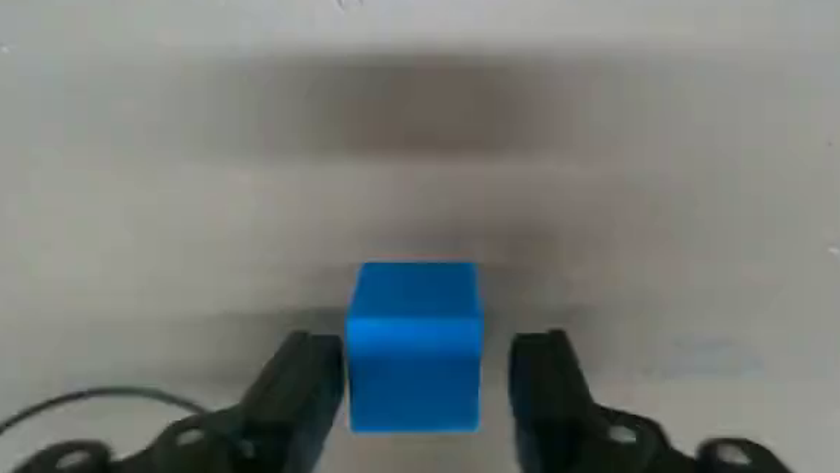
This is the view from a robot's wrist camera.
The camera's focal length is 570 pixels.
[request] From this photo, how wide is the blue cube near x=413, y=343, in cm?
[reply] Approximately 3.4 cm.
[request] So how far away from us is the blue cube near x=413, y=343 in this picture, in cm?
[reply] About 14.0 cm from the camera.
